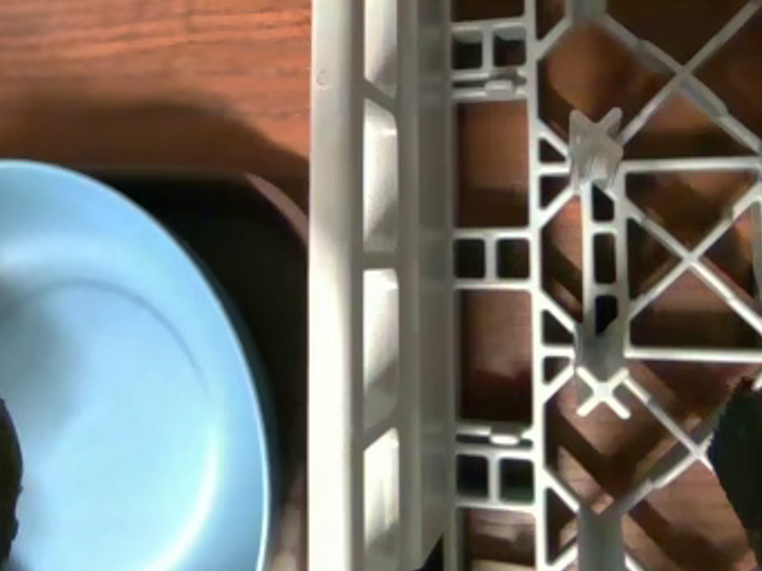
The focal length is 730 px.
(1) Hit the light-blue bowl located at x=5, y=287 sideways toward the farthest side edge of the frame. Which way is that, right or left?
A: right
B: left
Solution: A
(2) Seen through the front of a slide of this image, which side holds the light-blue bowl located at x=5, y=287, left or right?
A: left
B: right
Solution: A
